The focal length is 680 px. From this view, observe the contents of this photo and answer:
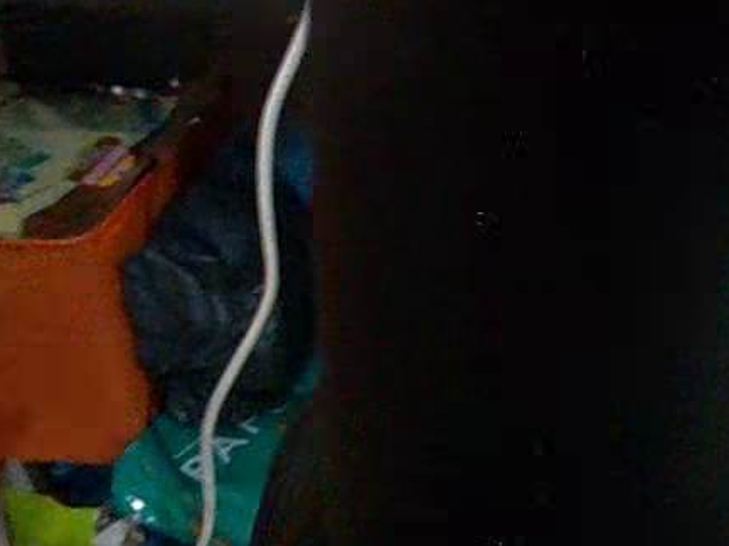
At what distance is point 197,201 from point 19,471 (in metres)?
0.315

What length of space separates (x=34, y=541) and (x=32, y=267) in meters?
0.347

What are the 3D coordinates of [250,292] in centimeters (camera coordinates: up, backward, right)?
(-1.2, -46.8, -7.6)

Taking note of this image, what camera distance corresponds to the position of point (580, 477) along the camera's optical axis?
0.062 meters

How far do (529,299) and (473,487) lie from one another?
20 mm

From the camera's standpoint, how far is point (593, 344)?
0.057m

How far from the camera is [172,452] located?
50.6 centimetres

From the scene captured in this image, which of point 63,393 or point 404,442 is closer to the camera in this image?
point 404,442

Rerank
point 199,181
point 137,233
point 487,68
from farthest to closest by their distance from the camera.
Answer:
1. point 199,181
2. point 137,233
3. point 487,68

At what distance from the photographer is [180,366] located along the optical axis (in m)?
0.481

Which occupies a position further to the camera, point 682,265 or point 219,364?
point 219,364

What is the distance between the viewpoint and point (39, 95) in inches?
22.89

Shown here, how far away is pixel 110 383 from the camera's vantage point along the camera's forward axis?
0.474m

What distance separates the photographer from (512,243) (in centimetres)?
5.5

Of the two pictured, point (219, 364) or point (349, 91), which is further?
point (219, 364)

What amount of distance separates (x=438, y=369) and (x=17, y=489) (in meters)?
0.668

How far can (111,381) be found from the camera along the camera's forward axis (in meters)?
0.473

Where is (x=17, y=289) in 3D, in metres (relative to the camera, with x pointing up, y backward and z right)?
(-0.009, -0.425, -0.208)

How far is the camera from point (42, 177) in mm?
504

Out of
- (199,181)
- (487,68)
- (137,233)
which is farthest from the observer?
(199,181)

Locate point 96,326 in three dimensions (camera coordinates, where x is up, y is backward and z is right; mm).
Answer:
(-33, -441, -167)

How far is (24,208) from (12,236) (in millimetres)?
30

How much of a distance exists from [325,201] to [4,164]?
52.6 cm
